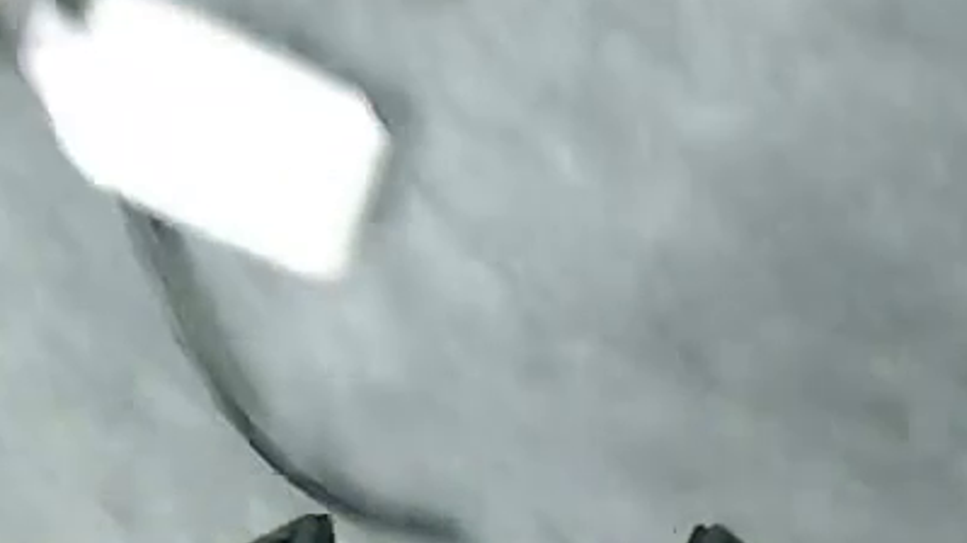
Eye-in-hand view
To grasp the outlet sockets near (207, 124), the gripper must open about 36 mm.
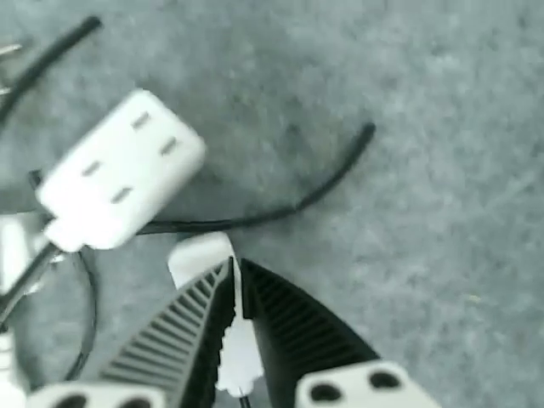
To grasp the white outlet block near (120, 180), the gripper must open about 30 mm.
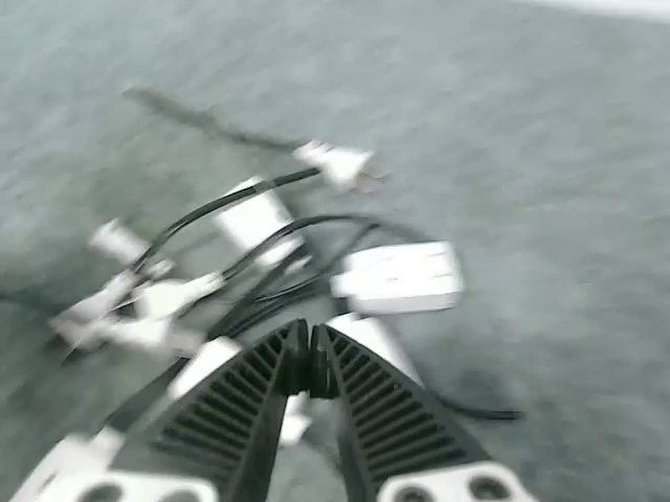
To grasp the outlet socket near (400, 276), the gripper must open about 34 mm.
